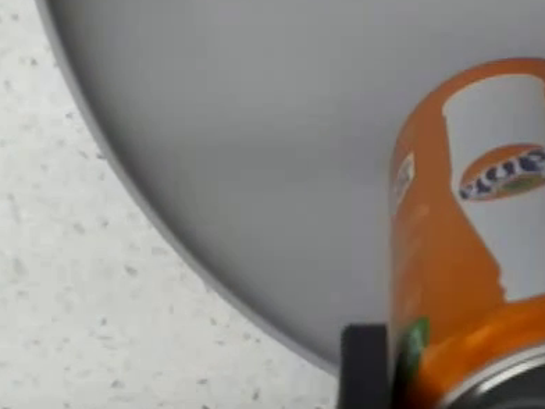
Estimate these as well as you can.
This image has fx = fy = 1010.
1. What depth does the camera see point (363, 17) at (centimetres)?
22.8 centimetres.
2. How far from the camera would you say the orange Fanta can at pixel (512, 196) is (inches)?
6.6 inches.
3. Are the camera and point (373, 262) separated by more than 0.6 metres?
No.
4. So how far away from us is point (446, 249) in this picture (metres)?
0.164 metres.
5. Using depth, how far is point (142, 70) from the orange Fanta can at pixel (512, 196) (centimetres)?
10.1 centimetres.
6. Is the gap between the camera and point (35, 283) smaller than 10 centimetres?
No.
